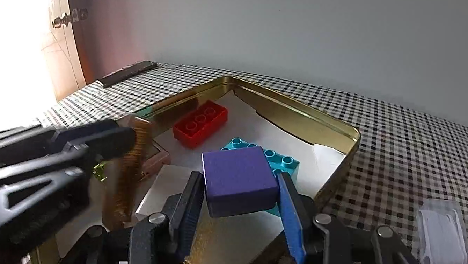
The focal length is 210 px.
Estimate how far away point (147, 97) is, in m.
0.363
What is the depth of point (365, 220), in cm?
14.8
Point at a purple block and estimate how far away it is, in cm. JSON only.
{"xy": [240, 183], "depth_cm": 9.8}
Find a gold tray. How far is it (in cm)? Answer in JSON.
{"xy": [306, 123], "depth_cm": 22.1}
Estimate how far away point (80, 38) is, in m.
0.617
